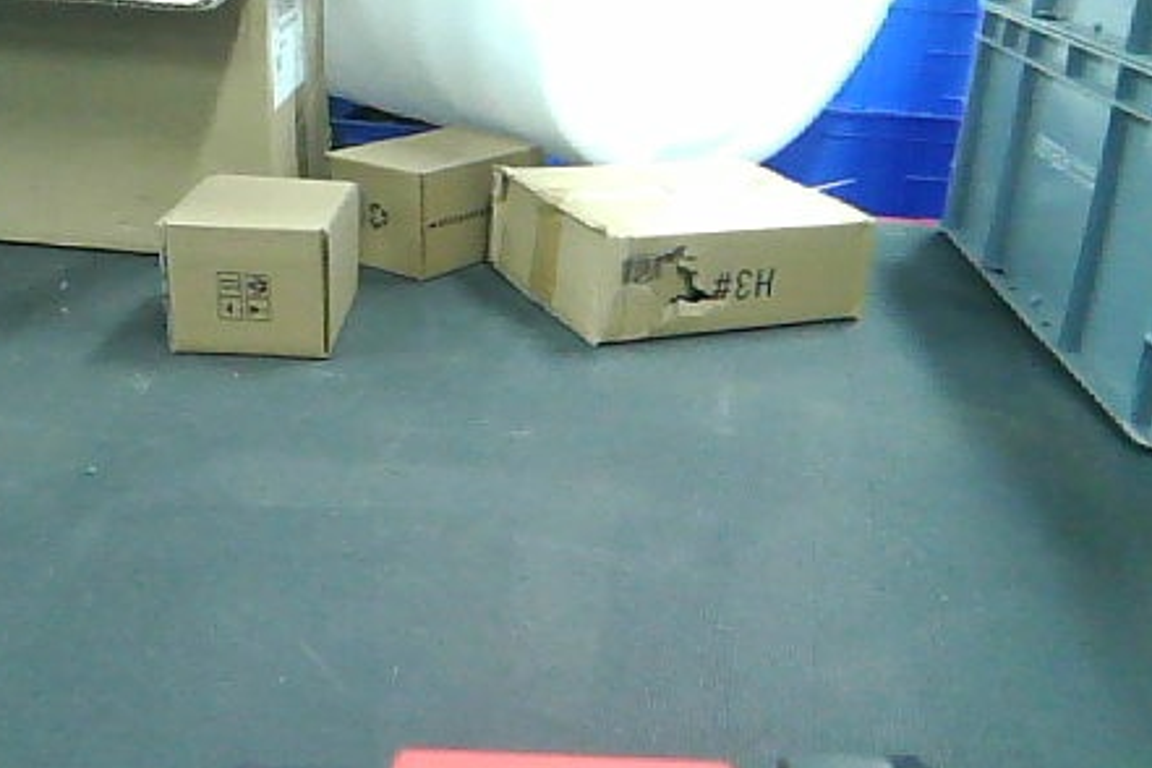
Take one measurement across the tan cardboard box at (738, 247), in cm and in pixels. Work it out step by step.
True size ≈ 31.7 cm
Endpoints: (492, 259), (873, 241)
Apparent size = √((873 − 492)² + (259 − 241)²) = 381 px
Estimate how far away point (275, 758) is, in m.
0.52
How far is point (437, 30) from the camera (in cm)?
115.6
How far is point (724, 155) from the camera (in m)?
1.27
